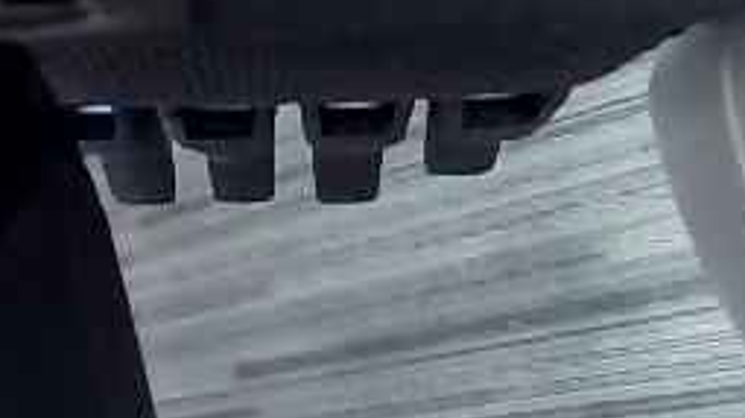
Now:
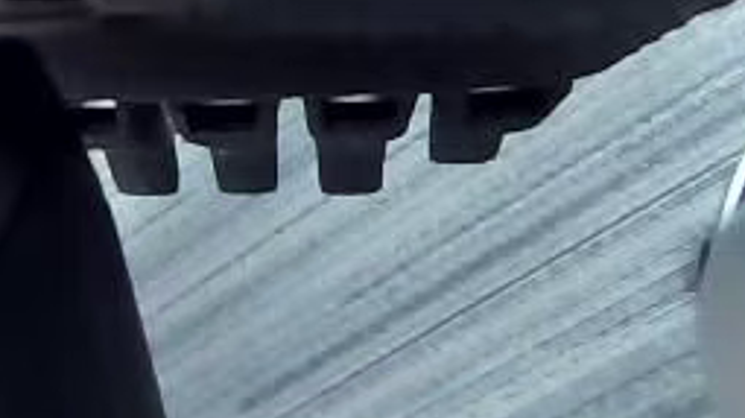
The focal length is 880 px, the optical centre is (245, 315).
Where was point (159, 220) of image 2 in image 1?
hidden
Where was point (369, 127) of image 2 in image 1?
on the gripper
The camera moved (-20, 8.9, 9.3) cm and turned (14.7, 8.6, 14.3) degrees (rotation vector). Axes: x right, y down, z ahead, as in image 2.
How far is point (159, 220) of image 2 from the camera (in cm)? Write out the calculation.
In image 1: hidden, so can't triangulate
Depth by eye ≈ 67.3 cm
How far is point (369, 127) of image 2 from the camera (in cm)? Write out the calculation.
In image 1: it moves with the camera, so can't triangulate
Depth by eye ≈ 11.2 cm
